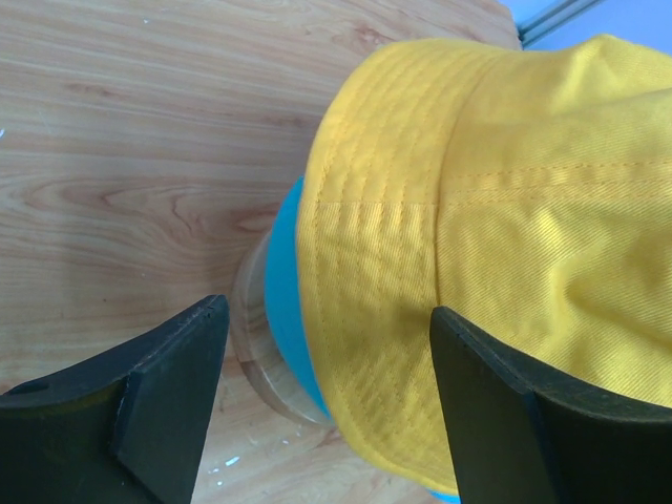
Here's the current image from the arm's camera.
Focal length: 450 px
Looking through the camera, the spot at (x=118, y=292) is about 9.8 inches away.
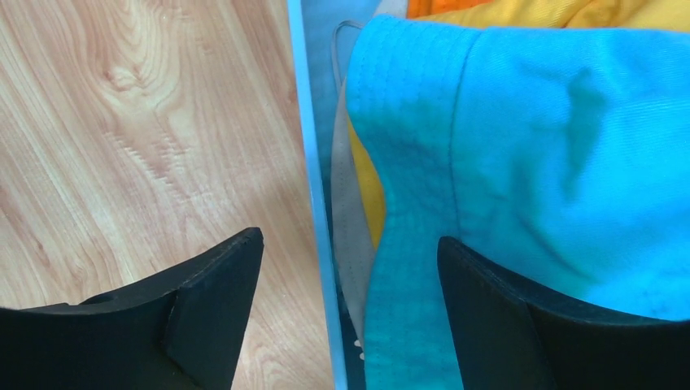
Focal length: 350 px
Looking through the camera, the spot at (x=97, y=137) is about 8.1 inches away.
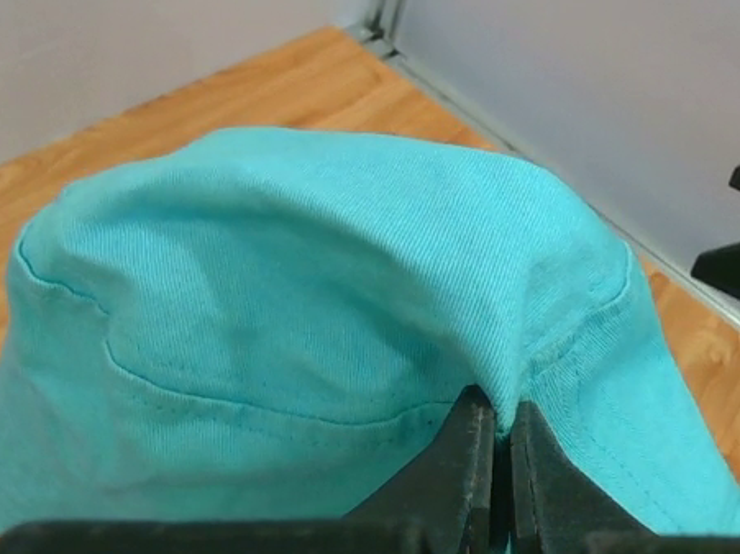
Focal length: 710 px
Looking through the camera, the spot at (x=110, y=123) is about 25.5 inches away.
